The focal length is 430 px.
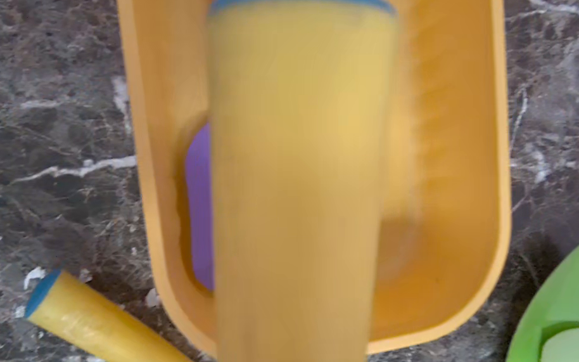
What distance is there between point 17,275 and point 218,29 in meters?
0.224

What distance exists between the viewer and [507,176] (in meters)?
0.198

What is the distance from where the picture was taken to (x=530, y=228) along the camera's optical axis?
279 mm

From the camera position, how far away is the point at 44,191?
220mm

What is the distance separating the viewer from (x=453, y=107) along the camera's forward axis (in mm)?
227

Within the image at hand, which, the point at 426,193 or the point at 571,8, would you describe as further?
the point at 571,8

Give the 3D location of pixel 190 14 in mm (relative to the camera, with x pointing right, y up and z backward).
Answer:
(-52, 80, -233)

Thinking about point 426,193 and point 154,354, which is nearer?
point 154,354

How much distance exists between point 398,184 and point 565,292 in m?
0.128

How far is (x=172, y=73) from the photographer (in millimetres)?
227

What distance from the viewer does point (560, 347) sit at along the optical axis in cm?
27.1

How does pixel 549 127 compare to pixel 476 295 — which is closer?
pixel 476 295

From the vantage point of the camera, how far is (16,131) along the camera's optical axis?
218mm

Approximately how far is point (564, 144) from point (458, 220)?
11.7 centimetres

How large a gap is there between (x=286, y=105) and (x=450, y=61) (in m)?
0.205

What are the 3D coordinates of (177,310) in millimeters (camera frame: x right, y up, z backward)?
(-46, -50, -169)

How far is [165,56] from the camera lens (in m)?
0.224
